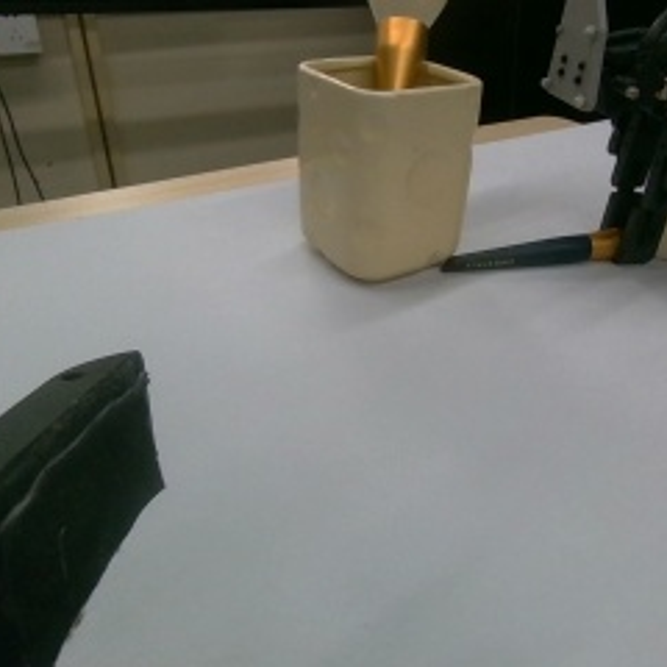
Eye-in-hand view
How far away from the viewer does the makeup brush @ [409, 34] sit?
approximately 34.0 centimetres
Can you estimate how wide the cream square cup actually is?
approximately 9.6 centimetres
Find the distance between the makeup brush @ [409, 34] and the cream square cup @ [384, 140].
approximately 8.6 centimetres
